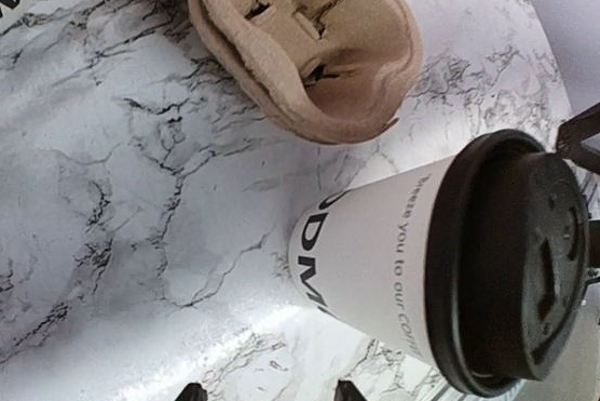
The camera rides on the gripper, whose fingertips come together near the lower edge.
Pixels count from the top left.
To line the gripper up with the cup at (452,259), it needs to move 0.05 m right.
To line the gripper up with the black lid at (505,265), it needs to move 0.06 m right.
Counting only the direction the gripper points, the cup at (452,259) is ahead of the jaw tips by 0.01 m.
